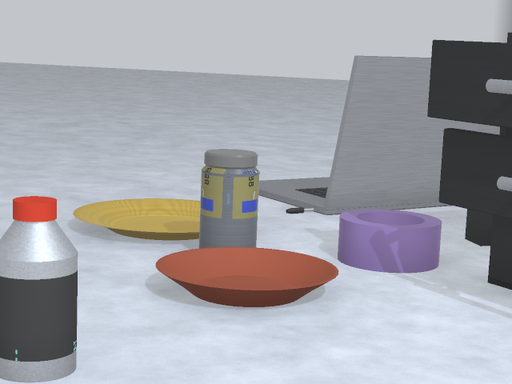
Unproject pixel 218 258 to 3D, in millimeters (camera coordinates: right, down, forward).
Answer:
(-38, 67, 1009)

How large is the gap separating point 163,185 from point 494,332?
2.658ft

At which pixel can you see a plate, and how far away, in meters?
(246, 274), 0.997 meters

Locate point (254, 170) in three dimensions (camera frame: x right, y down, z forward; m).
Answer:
(-0.002, -0.024, 1.070)

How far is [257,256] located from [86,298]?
0.19 meters

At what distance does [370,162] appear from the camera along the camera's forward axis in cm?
137.1

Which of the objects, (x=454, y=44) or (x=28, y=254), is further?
(x=454, y=44)

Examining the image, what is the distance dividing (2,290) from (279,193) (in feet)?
2.67

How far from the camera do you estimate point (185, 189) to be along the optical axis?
5.056 ft

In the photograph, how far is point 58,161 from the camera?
1794 mm

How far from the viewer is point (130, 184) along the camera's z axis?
1565 millimetres

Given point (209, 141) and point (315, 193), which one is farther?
point (209, 141)

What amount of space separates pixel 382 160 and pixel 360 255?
344mm

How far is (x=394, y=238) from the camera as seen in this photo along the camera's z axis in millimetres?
1045

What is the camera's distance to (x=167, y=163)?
182.3 cm

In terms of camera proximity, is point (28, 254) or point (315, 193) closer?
point (28, 254)

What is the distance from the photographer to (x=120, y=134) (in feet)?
7.51

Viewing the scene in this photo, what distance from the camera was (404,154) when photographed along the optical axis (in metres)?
1.40
